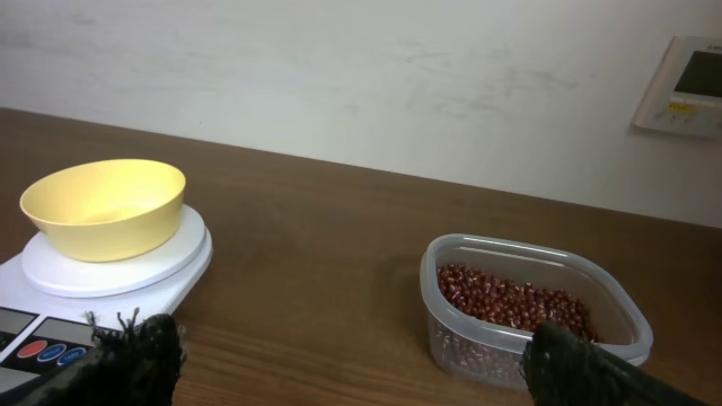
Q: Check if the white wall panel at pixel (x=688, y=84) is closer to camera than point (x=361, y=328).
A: no
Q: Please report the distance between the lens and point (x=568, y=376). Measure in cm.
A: Looks like 8 centimeters.
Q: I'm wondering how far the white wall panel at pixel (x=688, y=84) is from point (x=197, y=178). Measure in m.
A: It comes to 0.70 meters.
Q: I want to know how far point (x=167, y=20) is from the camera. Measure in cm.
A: Its depth is about 57 centimeters.
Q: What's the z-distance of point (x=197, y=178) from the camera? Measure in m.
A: It's about 0.53 meters away.
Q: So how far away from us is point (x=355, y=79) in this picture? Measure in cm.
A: It's 57 centimeters away.
